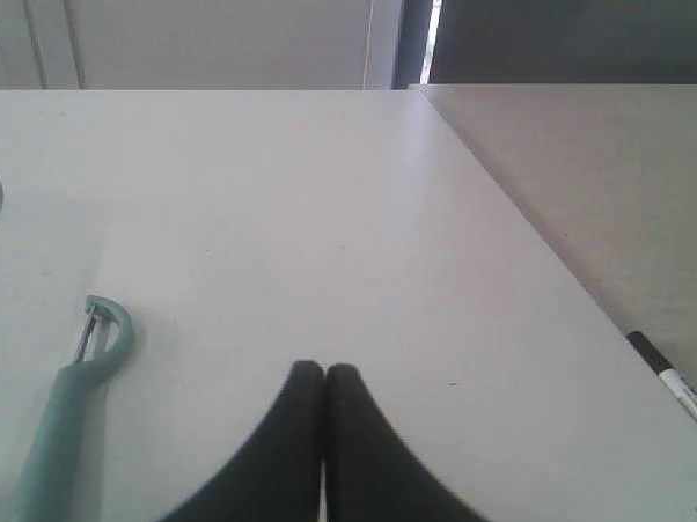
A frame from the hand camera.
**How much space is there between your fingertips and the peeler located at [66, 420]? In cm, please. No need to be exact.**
20

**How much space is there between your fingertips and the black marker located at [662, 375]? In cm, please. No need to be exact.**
28

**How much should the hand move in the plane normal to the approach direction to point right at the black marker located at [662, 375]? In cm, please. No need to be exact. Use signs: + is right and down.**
[19, 10]

